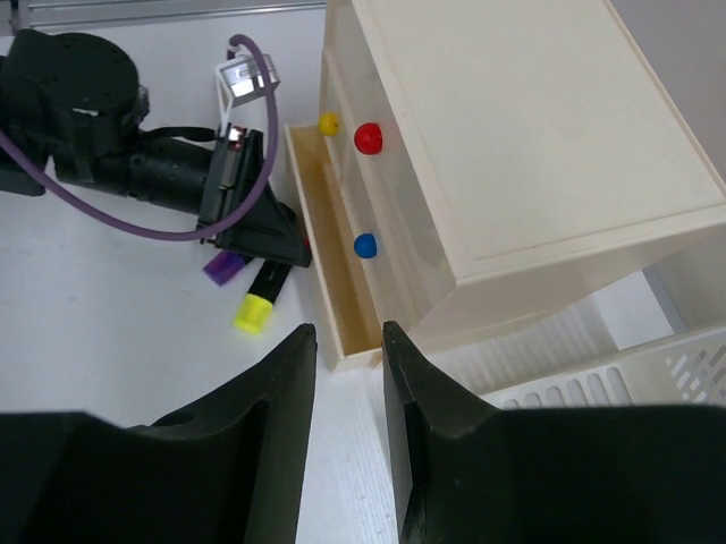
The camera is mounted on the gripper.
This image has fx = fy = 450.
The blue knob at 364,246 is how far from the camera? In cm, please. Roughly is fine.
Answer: 33 centimeters
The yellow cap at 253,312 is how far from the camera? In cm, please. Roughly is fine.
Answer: 40 centimeters
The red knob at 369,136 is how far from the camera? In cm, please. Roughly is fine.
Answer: 26 centimeters
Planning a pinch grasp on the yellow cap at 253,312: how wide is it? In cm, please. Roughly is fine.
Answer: 3 centimeters
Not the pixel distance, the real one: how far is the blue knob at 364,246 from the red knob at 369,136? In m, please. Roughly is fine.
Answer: 0.09 meters
